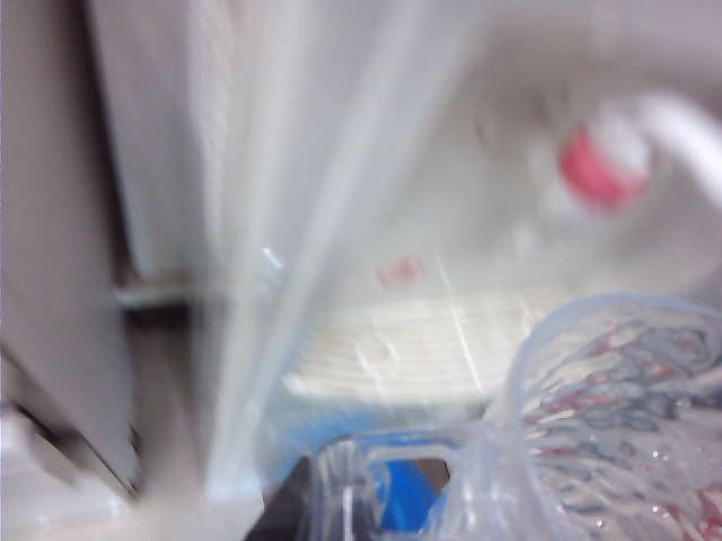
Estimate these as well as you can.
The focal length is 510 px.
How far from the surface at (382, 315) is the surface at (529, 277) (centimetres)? ~9.5 cm
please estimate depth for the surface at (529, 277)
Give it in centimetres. ~32.2 cm
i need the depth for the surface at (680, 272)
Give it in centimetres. ~30.7 cm
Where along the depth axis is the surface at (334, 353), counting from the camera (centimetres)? ~29.9 cm
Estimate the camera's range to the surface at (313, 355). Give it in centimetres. ~29.4 cm
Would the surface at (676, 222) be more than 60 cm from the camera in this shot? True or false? false
